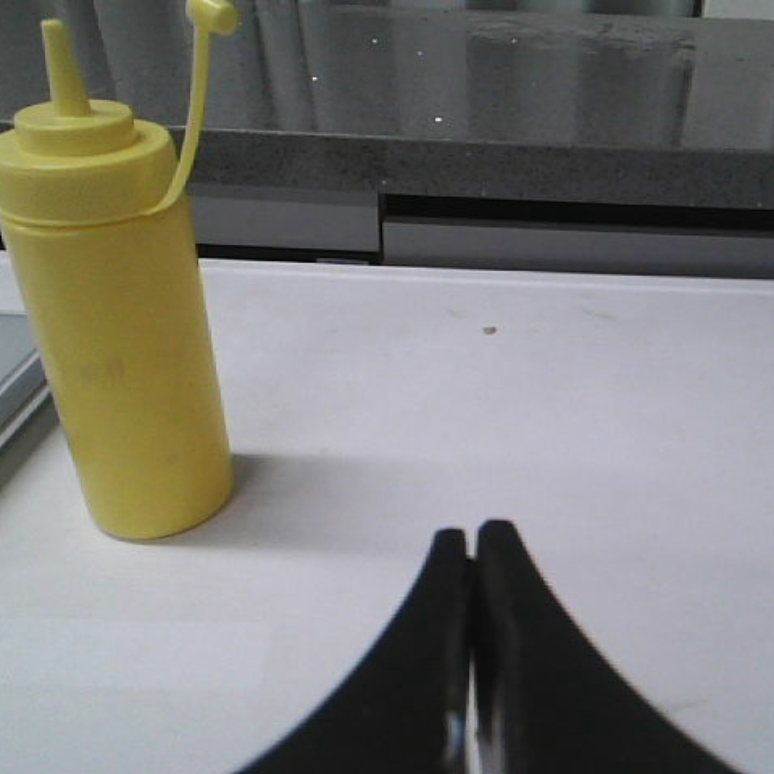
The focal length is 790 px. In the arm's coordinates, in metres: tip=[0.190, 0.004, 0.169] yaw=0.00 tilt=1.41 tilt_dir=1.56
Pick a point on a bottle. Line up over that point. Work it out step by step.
Bottle: pixel (121, 331)
Spot straight below the gripper: below the image
Gap right in the image ~ -0.128 m
Gap up in the image ~ 0.169 m
Image right, in the arm's axes = (cos(yaw), sin(yaw)) = (cos(0.00), sin(0.00)) = (1.000, 0.000)
Image up, in the arm's axes = (-sin(yaw), cos(yaw)) = (0.000, 1.000)
Move = gap right * image right + gap up * image up = -0.128 * (1.000, 0.000) + 0.169 * (0.000, 1.000) = (-0.128, 0.169) m
Target = tip + move = (0.190, 0.004) + (-0.128, 0.169) = (0.062, 0.173) m
Length of the move = sqrt((-0.128)**2 + 0.169**2) = 0.212 m
Lined up to begin with (within 0.02 m)? 0.212 >= 0.02, so no
